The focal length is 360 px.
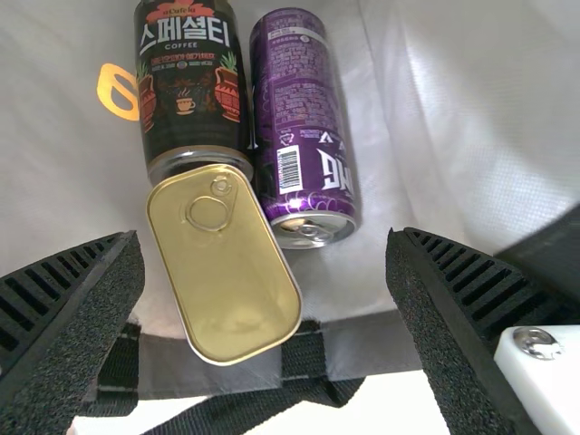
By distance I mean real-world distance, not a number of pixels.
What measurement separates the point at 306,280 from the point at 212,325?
0.072 m

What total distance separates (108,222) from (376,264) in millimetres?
170

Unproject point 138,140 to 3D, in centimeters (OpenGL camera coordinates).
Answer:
(-10.6, 5.3, -24.7)

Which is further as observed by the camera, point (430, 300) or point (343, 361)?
point (343, 361)

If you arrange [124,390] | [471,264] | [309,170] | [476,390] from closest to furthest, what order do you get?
[476,390] < [471,264] < [124,390] < [309,170]

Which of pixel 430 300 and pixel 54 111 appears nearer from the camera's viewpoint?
pixel 430 300

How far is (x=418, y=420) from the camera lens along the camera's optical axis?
0.200m

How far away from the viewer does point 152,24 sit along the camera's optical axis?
0.206 metres

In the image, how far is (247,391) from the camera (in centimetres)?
19.7

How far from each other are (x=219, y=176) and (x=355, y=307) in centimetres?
10.5

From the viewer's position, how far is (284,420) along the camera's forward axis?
0.641 ft

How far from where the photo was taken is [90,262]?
3.73 inches

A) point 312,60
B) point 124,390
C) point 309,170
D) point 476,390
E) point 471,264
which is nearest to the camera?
point 476,390

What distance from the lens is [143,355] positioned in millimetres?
169

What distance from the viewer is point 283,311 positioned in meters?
0.170

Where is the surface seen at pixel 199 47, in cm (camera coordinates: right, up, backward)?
(-5.2, 9.6, -20.1)

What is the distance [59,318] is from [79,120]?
0.701 feet

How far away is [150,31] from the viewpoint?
0.205 m

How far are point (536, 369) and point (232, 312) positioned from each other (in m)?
0.133

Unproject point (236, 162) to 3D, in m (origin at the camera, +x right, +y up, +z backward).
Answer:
(-0.029, 0.030, -0.196)

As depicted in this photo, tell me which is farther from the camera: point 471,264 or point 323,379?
point 323,379

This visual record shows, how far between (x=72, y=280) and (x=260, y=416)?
147 mm

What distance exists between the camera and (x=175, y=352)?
0.190 meters
